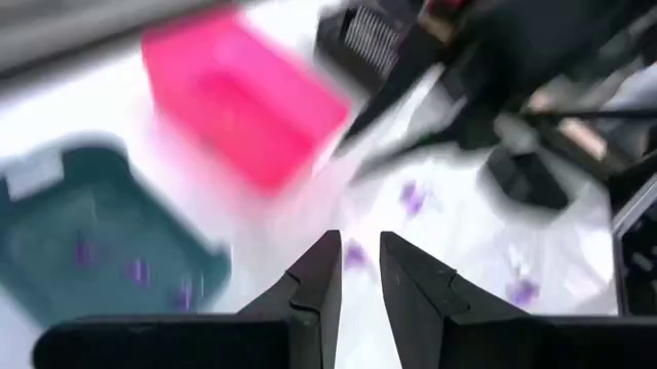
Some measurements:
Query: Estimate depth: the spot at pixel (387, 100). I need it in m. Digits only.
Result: 0.201
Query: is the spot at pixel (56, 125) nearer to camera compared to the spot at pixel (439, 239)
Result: yes
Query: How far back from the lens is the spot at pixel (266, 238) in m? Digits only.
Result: 0.319
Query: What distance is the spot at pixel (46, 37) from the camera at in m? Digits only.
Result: 0.314
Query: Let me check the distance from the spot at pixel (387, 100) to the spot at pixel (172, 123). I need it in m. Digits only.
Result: 0.242
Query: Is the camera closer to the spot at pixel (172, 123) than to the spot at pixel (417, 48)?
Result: no
